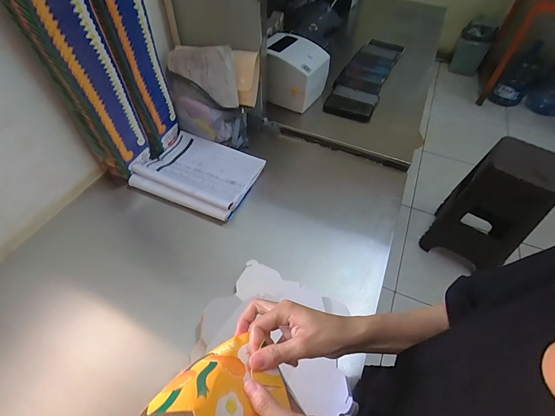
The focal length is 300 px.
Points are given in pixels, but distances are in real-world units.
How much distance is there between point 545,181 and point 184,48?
1308mm

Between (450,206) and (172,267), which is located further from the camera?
(450,206)

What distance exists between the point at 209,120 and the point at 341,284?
0.584m

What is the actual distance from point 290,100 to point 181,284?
0.818 meters

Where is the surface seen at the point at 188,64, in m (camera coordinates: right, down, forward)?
(-0.257, -0.411, 0.862)

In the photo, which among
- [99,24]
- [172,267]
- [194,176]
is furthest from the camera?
[172,267]

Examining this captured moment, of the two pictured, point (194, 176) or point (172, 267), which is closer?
point (194, 176)

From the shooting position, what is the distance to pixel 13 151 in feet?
2.079

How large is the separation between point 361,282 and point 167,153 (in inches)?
26.22

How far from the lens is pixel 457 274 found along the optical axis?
1.506 metres

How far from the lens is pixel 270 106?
105.8 centimetres

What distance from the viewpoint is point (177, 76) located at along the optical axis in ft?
2.953

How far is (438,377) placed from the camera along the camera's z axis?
28.6cm

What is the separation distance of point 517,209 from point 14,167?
162.0 cm

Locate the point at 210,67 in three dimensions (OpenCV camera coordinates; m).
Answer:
(-0.186, -0.391, 0.836)

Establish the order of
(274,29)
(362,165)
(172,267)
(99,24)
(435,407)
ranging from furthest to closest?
(274,29), (172,267), (362,165), (99,24), (435,407)

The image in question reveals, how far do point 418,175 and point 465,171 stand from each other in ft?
0.989

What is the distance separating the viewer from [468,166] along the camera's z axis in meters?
1.996

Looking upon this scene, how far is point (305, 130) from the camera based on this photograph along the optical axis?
98.7cm

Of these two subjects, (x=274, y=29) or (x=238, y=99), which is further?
(x=274, y=29)

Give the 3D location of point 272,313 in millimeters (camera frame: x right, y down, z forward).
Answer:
(-5, 118, 335)

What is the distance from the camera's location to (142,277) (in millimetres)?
1153

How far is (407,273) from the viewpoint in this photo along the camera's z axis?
1.552 metres
